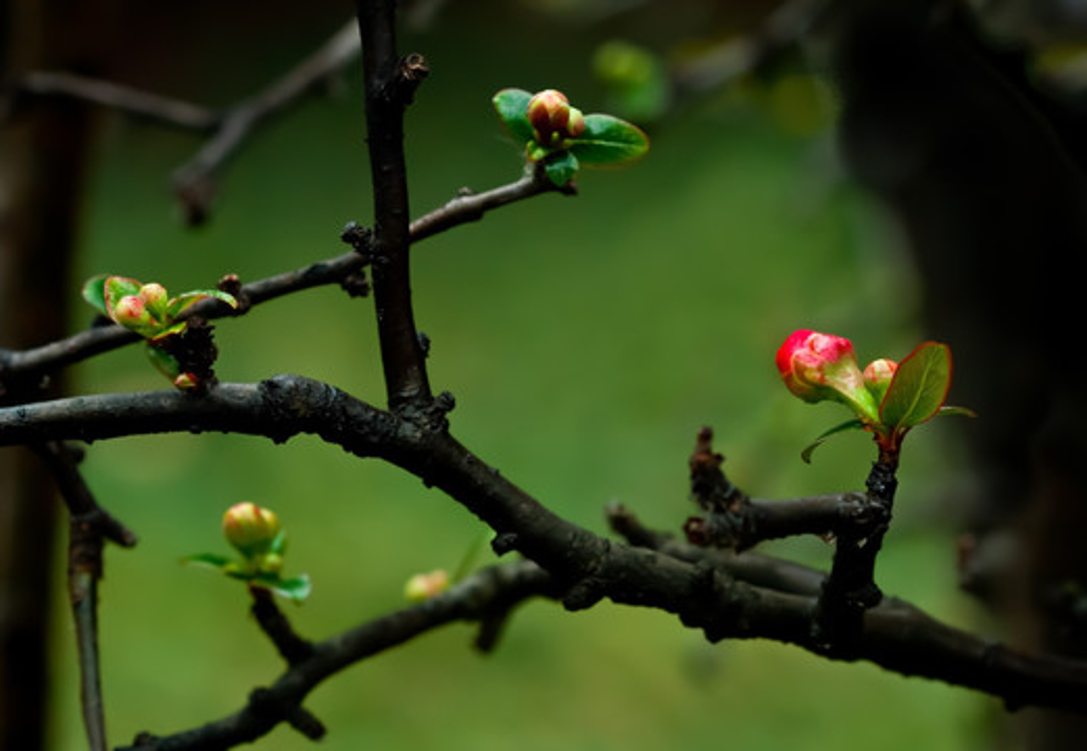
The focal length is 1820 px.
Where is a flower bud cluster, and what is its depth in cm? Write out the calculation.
Position in the image: (833, 372)
Edges: (779, 349), (883, 395)
Size in the image = √((883 − 779)² + (395 − 349)²) = 114 px
True size ≈ 2.4 cm
Distance = focal length × true size / size in the image = 1820 × 2.4 / 114 = 38.3 cm
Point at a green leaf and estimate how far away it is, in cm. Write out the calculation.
Position in the image: (919, 386)
Edges: (891, 428), (946, 345)
Size in the image = √((946 − 891)² + (428 − 345)²) = 100 px
True size ≈ 2.1 cm
Distance = focal length × true size / size in the image = 1820 × 2.1 / 100 = 38.2 cm
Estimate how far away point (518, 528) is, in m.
0.390
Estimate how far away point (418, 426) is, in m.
0.379
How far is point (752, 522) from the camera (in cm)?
40.1
